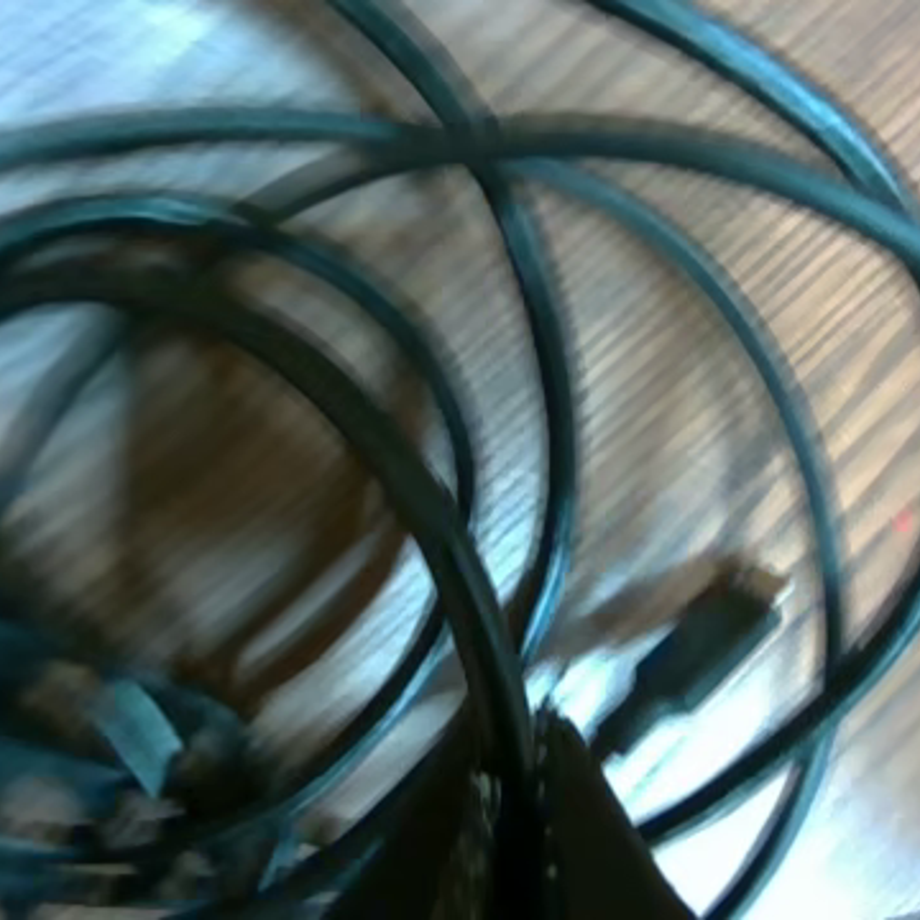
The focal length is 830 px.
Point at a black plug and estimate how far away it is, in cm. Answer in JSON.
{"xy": [732, 614], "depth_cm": 13.6}
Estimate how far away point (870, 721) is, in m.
0.156
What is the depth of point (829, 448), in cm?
13.7
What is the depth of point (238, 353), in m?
0.105
